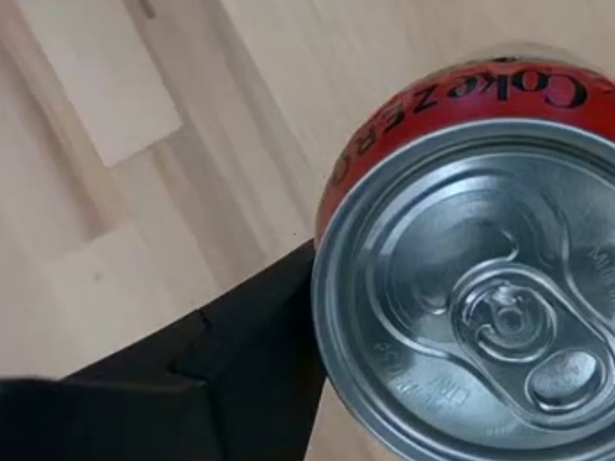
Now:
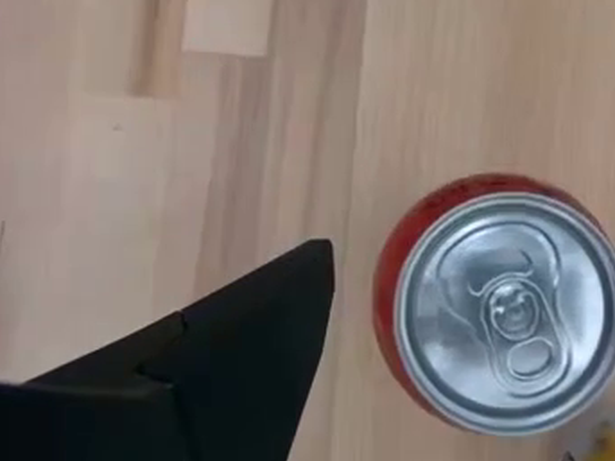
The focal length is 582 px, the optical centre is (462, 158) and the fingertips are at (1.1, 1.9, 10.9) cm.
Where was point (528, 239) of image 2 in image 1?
[495, 198]
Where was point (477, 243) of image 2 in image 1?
[418, 225]
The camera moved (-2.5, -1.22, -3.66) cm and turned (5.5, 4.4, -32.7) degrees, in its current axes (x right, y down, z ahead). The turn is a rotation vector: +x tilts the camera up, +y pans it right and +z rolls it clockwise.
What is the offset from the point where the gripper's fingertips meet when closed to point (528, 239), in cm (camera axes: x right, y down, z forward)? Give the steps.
Match in image 1: (495, 198)
Lens distortion: small
Corrected for the turn = (495, 198) rotated by (-5.5, -4.4, 32.7) degrees = (410, 251)
Parallax in x = 410 - 528 = -118 px
Pixels from centre = 410 - 462 = -52 px
Depth = (focal length × move right - pixels from centre × move ahead) / parallax = (582 × (-2.5) - (-52) × (-3.66)) / (-118) = (-1455 - 190.32) / (-118) = -1645.32 / (-118) = 13.9 cm
Right of the camera = (x - centre x) × depth / focal length = (528 - 462) × 13.9 / 582 = 1.6 cm
Down from the camera = (y - centre y) × depth / focal length = (239 - 158) × 13.9 / 582 = 1.9 cm
Offset = (right, down, depth) - fingertips = (1.6, 1.9, 13.9) - (1.1, 1.9, 10.9) = (0.5, 0.0, 3.0) cm
Between the fingers? no
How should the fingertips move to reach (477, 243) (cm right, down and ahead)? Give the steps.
Match in image 1: (418, 225)
Lens distortion: small
Corrected for the turn = (418, 225) rotated by (-5.5, -4.4, 32.7) degrees = (328, 232)
Parallax in x = 328 - 477 = -149 px
Pixels from centre = 328 - 462 = -134 px
Depth = (focal length × move right - pixels from centre × move ahead) / parallax = (582 × (-2.5) - (-134) × (-3.66)) / (-149) = (-1455 - 490.44) / (-149) = -1945.44 / (-149) = 13.1 cm
Right of the camera = (x - centre x) × depth / focal length = (477 - 462) × 13.1 / 582 = 0.3 cm
Down from the camera = (y - centre y) × depth / focal length = (243 - 158) × 13.1 / 582 = 1.9 cm
Offset = (right, down, depth) - fingertips = (0.3, 1.9, 13.1) - (1.1, 1.9, 10.9) = (-0.8, 0.0, 2.2) cm
Between the fingers? no
